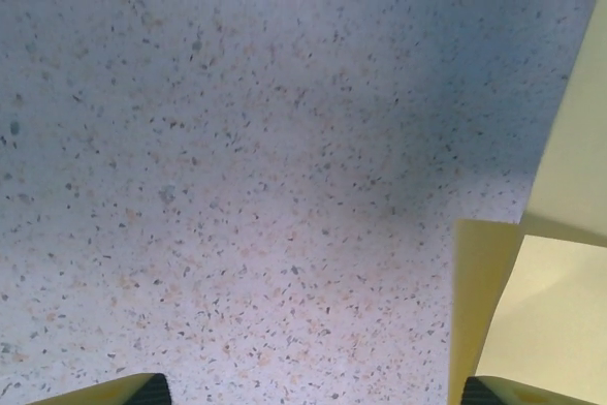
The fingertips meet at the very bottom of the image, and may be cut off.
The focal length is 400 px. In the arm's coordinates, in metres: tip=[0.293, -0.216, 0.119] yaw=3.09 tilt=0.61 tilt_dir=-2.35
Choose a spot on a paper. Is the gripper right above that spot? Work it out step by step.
Paper: at (555, 328)
Where the gripper would land: (219, 312)
Offset right in the picture ≈ 0.094 m
Offset up in the picture ≈ 0.006 m (measured parallel to the ground, though from here the point appears below the landing spot)
Picture right, in the arm's axes = (cos(yaw), sin(yaw)) = (cos(3.09), sin(3.09)) = (-0.999, 0.052)
Picture up, in the arm's axes = (-sin(yaw), cos(yaw)) = (-0.052, -0.999)
Move = offset right × picture right + offset up × picture up = 0.094 × (-0.999, 0.052) + 0.006 × (-0.052, -0.999) = (-0.094, -0.001) m
Target = tip + move = (0.293, -0.216) + (-0.094, -0.001) = (0.199, -0.217) m
Length of the move = √((-0.094)² + (-0.001)²) = 0.094 m
Lined up (within 0.02 m)? 0.094 ≥ 0.02, so no
